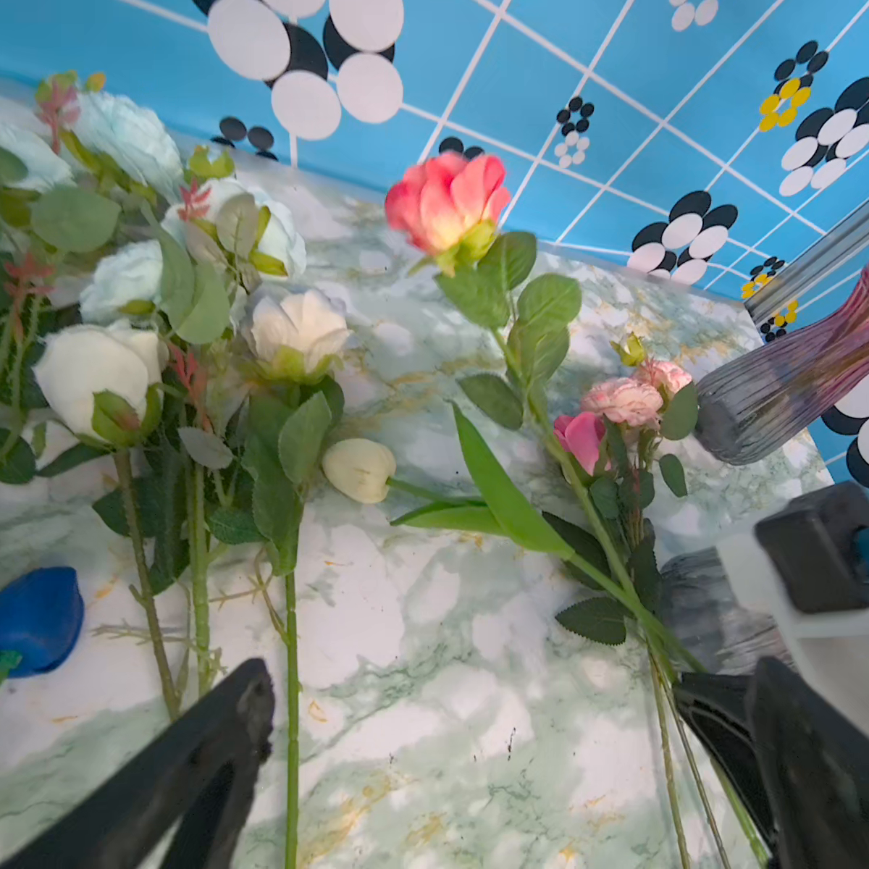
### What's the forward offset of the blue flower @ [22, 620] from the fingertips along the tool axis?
around 81 millimeters

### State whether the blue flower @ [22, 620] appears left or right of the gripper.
left

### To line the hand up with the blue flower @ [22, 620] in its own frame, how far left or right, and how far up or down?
199 millimeters left, 76 millimeters down

